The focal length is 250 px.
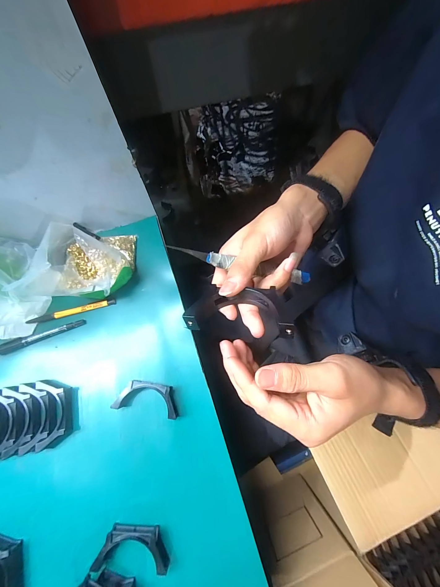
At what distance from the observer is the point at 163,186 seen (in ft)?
3.419

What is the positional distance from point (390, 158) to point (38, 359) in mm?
533

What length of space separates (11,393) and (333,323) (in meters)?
0.501

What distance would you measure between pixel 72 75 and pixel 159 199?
2.734 ft

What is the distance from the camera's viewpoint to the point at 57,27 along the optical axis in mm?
189

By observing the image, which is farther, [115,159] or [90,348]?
[90,348]

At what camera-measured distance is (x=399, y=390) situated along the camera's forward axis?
0.207m

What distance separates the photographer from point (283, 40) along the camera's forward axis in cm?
34.4

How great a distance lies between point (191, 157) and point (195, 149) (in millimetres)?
35

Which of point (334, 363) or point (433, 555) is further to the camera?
point (433, 555)

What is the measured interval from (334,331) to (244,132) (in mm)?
1081

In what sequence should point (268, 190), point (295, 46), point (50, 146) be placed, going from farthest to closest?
1. point (268, 190)
2. point (295, 46)
3. point (50, 146)

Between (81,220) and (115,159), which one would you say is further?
(81,220)

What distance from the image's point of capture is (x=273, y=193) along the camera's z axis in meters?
1.081

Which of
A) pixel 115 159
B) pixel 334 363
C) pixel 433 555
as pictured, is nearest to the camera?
pixel 334 363

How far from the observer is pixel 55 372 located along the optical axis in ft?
1.235

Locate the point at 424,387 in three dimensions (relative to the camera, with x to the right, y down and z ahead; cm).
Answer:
(18.7, 8.6, 22.5)

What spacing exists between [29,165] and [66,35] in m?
0.149

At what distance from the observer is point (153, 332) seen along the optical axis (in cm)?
40.0

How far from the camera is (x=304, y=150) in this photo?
1.104m

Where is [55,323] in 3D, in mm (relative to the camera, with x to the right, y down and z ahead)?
(-262, 47, 390)

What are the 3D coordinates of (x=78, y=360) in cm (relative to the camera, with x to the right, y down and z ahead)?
(-22.2, 10.4, 38.5)

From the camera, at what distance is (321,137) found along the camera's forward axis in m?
1.101
